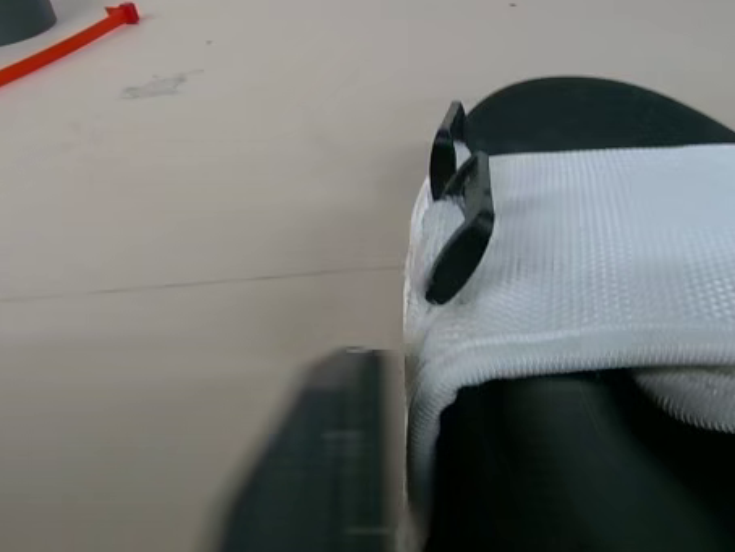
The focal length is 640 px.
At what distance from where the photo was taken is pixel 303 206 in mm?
210

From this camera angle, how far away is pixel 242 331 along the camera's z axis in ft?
0.535

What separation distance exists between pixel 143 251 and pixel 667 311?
0.158 metres

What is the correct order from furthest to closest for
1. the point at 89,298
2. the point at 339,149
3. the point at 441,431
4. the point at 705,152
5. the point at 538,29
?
1. the point at 538,29
2. the point at 339,149
3. the point at 89,298
4. the point at 705,152
5. the point at 441,431

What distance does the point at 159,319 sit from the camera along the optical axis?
17.1cm

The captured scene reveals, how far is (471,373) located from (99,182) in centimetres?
19.7

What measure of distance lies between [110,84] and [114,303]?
176 mm

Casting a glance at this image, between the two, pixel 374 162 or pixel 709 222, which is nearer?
pixel 709 222

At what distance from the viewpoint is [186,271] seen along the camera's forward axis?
0.187m

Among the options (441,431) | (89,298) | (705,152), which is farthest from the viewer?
(89,298)

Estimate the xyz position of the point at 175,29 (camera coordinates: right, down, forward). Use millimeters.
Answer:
(-110, -141, 368)

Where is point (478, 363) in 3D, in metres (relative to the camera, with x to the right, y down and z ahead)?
(0.014, 0.011, 0.081)

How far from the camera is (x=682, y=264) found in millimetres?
95

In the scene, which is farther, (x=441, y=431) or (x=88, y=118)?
(x=88, y=118)

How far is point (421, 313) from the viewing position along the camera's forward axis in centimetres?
9.8

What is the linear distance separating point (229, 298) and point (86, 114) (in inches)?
6.40

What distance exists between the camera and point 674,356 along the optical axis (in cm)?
8.2

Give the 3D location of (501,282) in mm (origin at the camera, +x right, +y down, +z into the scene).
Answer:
(20, 1, 94)

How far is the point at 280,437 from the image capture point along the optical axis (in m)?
0.069

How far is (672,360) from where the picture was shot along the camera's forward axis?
3.25 inches

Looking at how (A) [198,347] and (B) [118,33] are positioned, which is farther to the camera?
(B) [118,33]

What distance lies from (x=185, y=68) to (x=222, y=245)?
16.3cm
